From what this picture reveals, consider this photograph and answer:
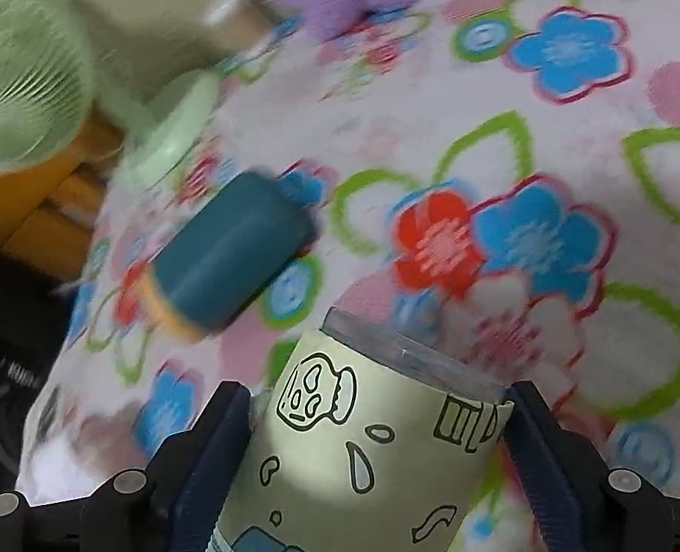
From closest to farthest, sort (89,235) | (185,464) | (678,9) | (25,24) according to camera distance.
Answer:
(185,464) → (678,9) → (25,24) → (89,235)

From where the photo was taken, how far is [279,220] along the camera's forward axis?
0.262 meters

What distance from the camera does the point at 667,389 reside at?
145mm

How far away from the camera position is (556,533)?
6.9 centimetres

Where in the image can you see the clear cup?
(358,478)

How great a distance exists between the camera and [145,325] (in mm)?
364

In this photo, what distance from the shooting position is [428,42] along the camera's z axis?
0.311m

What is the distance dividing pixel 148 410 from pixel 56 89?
286mm

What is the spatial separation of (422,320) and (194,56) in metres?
0.472

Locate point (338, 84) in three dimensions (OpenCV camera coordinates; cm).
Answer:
(-0.3, -15.5, 34.9)

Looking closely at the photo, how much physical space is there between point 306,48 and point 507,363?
358mm

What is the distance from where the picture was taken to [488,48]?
0.274 meters

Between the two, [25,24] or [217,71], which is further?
[217,71]

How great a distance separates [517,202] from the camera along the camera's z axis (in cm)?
21.9

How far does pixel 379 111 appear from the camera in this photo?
12.06 inches

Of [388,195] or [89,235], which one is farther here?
[89,235]

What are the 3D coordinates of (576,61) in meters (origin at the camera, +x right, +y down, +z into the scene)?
(0.142, -0.132, 0.230)

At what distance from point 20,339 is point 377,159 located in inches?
35.72
